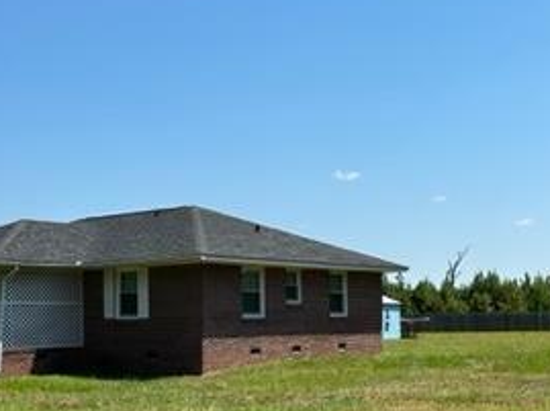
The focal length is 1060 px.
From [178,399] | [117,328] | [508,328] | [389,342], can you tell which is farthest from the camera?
[508,328]

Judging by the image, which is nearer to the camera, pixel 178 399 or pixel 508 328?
pixel 178 399

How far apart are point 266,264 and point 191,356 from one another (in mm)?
3110

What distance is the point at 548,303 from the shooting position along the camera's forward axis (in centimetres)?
6558

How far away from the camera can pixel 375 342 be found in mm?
29163

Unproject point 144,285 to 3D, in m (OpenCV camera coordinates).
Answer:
(-3.11, 1.90, 24.94)

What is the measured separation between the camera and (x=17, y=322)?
2439cm

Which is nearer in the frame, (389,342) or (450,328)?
(389,342)

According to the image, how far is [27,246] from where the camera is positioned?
2541cm

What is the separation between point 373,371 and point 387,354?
5138 millimetres

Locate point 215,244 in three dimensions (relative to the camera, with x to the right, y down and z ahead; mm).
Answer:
(-1392, 925, 24710)

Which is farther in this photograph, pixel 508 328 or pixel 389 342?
pixel 508 328

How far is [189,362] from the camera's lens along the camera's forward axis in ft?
77.3

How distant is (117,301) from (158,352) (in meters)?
1.88

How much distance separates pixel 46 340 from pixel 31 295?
44.3 inches

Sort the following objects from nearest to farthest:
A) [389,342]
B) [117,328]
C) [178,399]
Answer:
[178,399] < [117,328] < [389,342]

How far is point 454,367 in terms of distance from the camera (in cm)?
2302

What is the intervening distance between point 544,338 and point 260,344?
64.1ft

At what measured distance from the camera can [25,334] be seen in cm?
2446

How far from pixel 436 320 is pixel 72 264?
3947cm

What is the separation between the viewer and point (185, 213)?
92.4 ft

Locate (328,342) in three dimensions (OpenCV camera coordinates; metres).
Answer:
(1.39, 3.61, 27.53)

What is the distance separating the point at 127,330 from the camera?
2500cm
